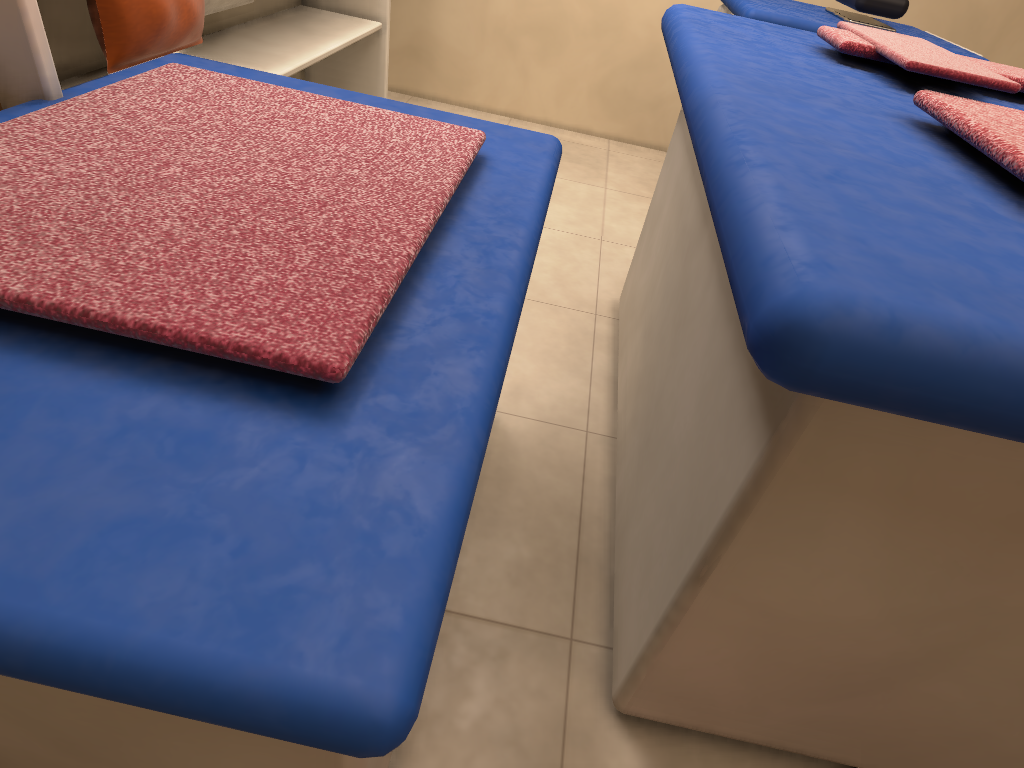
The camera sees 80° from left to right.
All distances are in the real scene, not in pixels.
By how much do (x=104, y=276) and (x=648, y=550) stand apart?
881 mm

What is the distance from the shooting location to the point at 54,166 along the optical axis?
72.8cm

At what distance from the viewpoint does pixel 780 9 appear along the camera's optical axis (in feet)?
7.12

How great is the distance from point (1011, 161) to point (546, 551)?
101.3cm

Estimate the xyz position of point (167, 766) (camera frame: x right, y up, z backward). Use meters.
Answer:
(-0.378, -0.419, -0.675)

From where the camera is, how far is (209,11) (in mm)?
1672

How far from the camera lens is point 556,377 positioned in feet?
5.95

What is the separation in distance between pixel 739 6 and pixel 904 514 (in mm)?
2137

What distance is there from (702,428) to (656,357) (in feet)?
1.48

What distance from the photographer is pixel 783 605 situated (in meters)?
0.83

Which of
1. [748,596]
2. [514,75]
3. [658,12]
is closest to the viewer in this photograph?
[748,596]

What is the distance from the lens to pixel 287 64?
180.4 centimetres

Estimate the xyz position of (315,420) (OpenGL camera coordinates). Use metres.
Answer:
(-0.173, -0.032, -0.541)

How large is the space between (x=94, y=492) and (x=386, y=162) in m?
0.62

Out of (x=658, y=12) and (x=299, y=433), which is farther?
(x=658, y=12)

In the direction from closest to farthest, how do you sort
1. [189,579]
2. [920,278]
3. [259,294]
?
[189,579], [920,278], [259,294]

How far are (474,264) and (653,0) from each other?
314.7 centimetres

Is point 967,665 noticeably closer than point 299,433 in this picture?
No

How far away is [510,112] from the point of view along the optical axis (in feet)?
12.03

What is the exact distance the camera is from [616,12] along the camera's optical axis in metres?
3.28

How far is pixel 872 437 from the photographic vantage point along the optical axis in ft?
2.08

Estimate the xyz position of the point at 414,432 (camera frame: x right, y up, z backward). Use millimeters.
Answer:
(-87, -43, -550)

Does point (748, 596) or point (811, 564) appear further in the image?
point (748, 596)
